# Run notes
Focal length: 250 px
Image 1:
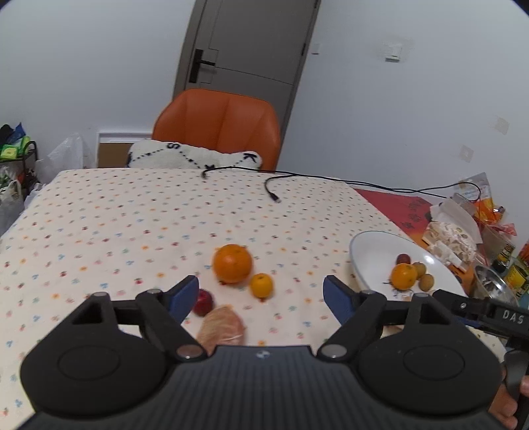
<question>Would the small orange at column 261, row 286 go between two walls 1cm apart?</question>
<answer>no</answer>
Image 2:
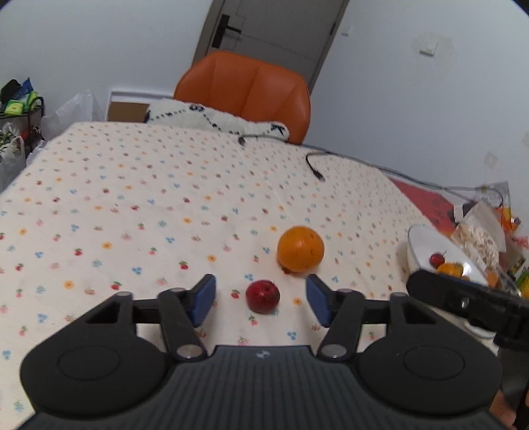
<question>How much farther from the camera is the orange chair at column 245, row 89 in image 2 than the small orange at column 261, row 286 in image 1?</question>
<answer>55.6cm</answer>
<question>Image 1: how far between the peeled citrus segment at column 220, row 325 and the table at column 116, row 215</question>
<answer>23.3cm</answer>
